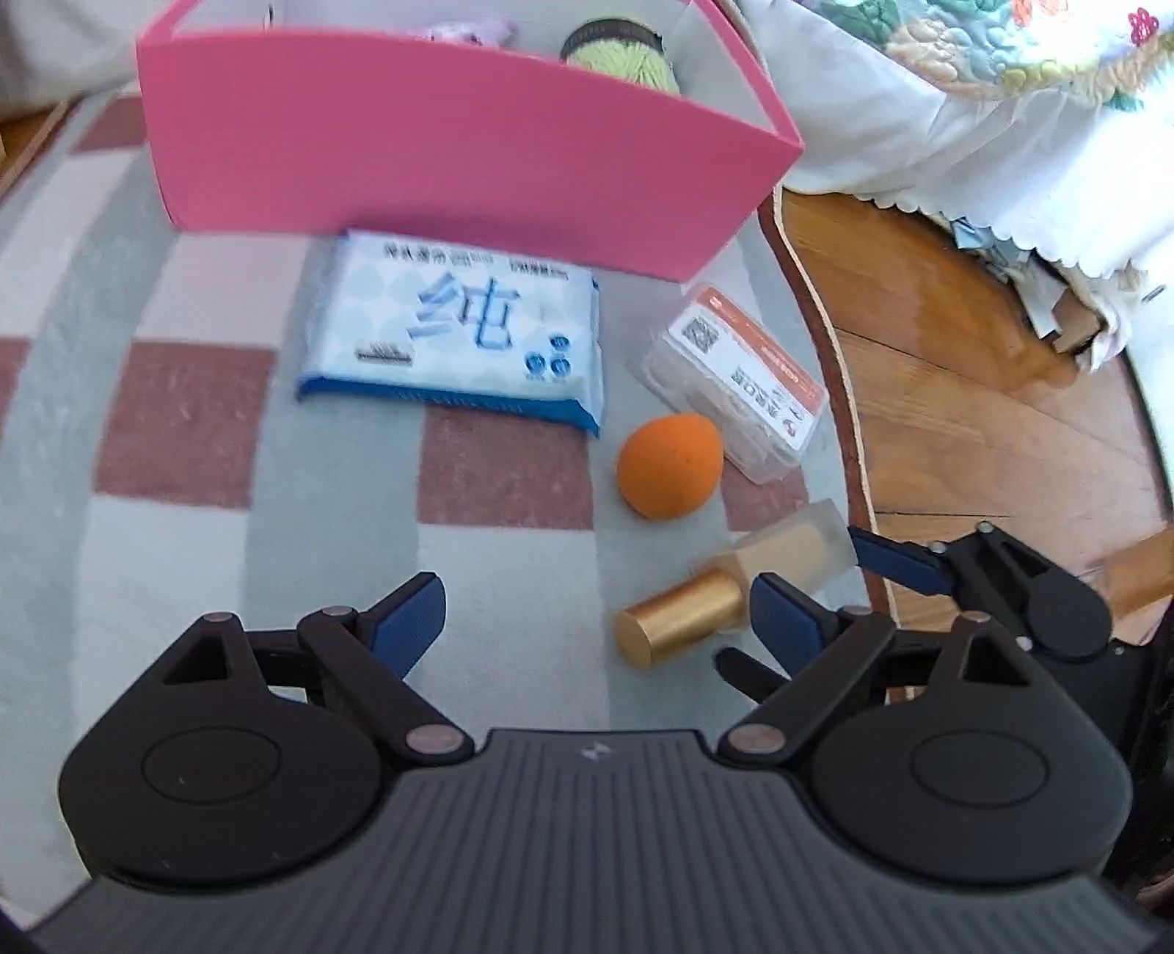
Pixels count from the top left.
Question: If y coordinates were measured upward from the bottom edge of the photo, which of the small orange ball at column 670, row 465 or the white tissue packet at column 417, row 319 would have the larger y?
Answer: the white tissue packet

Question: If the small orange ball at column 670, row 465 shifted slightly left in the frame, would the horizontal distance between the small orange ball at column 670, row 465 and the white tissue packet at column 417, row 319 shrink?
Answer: yes

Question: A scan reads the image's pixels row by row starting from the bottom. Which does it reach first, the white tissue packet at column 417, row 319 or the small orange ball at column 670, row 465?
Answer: the small orange ball

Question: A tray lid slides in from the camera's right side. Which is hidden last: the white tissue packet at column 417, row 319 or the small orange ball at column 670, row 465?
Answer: the white tissue packet

